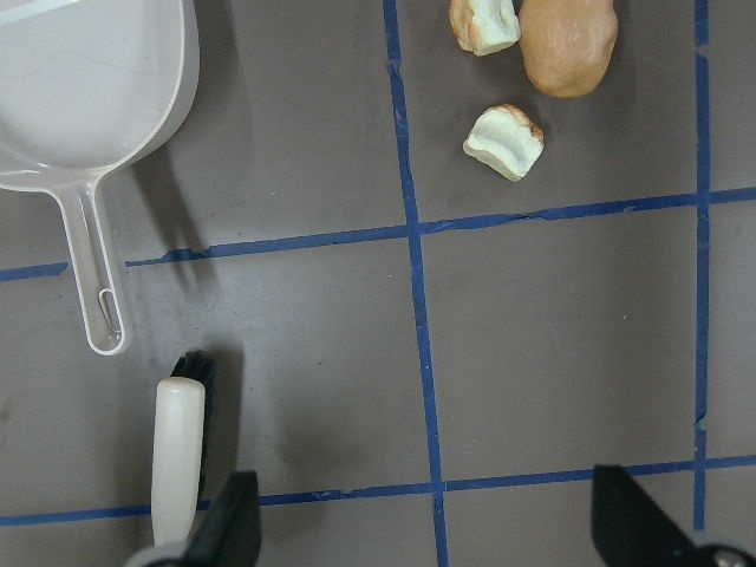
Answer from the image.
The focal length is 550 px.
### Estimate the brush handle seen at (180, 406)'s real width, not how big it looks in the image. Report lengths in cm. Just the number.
3.8

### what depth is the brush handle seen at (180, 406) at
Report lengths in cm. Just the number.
43.7

